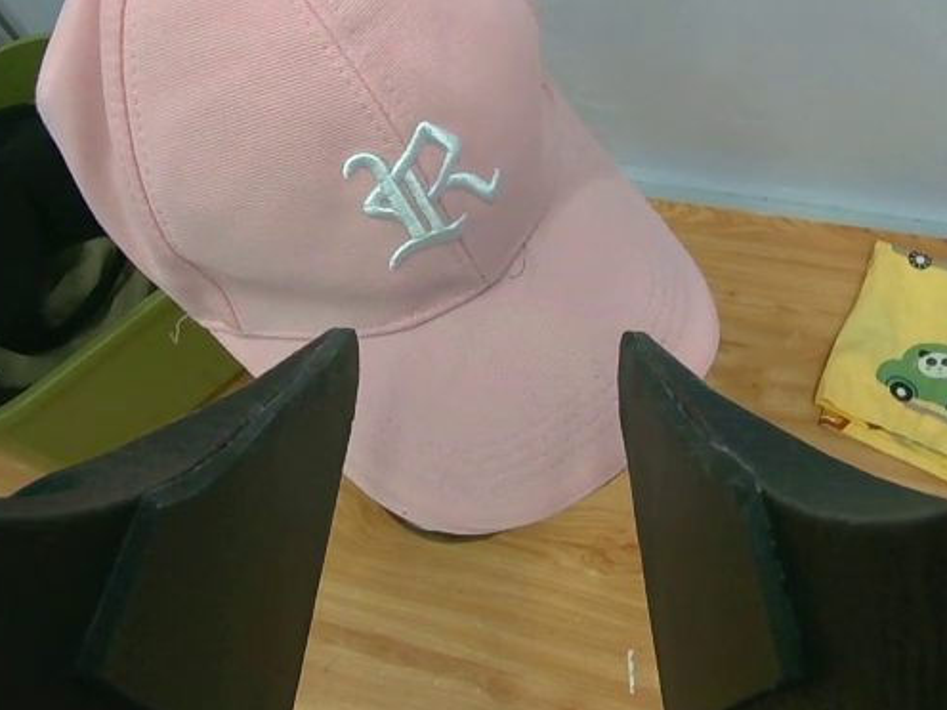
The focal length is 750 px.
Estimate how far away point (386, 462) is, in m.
0.263
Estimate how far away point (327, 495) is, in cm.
12.9
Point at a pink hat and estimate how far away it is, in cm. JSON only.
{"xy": [304, 109], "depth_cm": 20.1}
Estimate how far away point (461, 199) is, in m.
0.229
